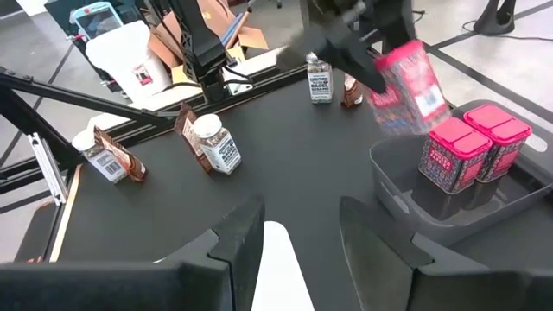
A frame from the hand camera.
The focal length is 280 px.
In the pointing direction, the distance still to close between the jaws and the jar at pixel (218, 145) is 34 cm.
The left/right gap between the gripper fingers and the jar at pixel (218, 145) measures 11 cm left.
The box at pixel (507, 130) lies roughly 36 cm from the fingertips.
From the viewpoint of this photo, the white cap at pixel (208, 124) is 45 cm away.
